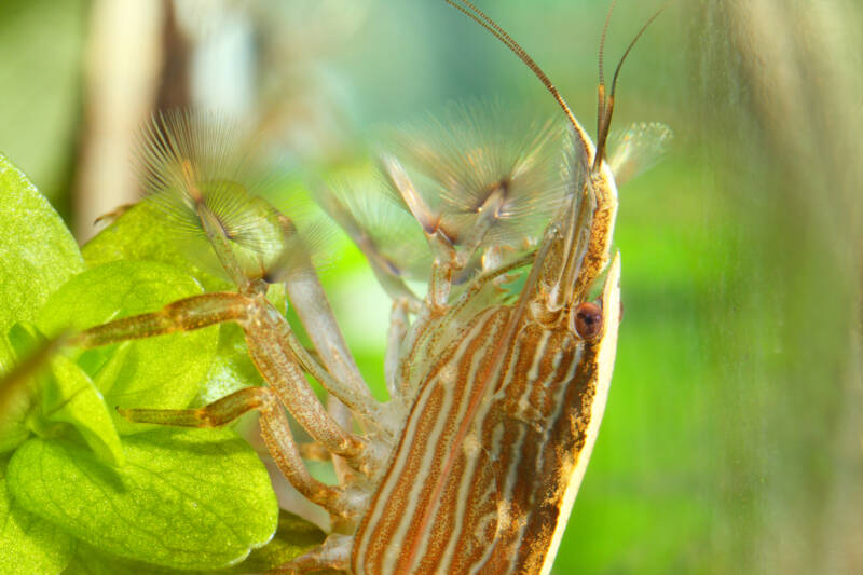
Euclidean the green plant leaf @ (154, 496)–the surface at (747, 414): 41 mm.
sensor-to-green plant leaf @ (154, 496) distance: 64 mm.
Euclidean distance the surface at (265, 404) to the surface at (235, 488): 8 mm.
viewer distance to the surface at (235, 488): 66 mm.
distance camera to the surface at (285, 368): 74 mm.
